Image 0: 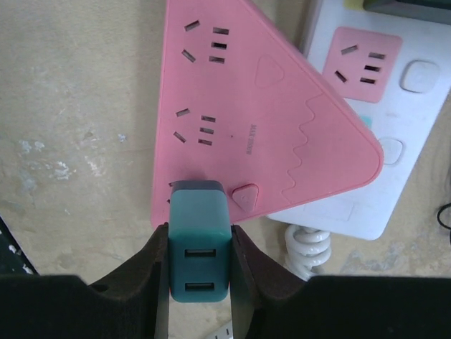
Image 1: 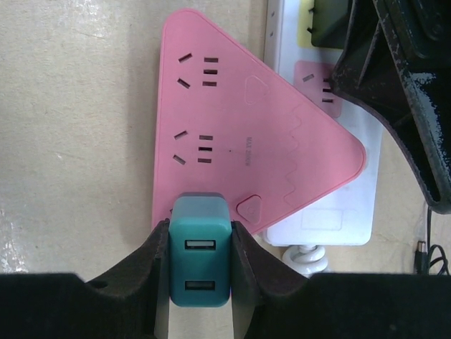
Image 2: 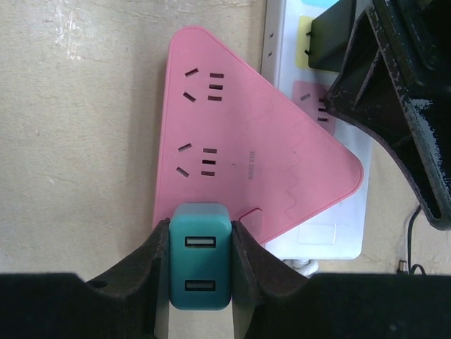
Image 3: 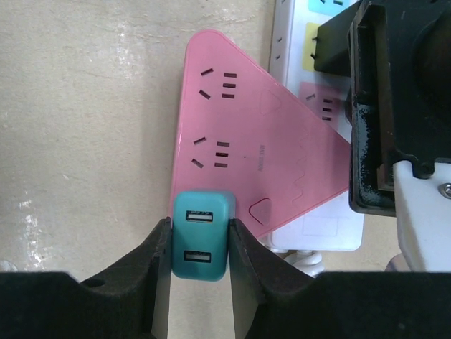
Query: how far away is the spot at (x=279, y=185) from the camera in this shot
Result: About 18.1 cm from the camera.
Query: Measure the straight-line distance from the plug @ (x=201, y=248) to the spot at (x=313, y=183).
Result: Roughly 8.6 cm in a straight line.
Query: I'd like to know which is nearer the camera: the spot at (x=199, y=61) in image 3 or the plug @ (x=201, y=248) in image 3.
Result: The plug @ (x=201, y=248) in image 3 is in front.
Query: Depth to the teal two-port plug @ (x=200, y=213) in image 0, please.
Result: Around 13.0 cm.
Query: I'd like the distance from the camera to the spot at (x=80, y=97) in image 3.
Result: I'd say 20.8 cm.
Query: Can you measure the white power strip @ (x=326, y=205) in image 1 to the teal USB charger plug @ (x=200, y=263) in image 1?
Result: Close to 12.8 cm.
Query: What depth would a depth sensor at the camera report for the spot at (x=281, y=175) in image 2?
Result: Roughly 17.4 cm from the viewpoint.
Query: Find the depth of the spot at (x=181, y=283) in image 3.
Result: Roughly 23.1 cm.
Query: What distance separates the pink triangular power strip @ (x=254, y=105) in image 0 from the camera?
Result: It's about 15.3 cm away.
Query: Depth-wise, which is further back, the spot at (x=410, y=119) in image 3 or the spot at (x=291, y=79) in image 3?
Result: The spot at (x=291, y=79) in image 3 sits farther back.
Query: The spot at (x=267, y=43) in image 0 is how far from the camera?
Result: About 14.2 cm.
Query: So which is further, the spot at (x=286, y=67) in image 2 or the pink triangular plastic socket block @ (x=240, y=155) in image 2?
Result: That would be the spot at (x=286, y=67) in image 2.
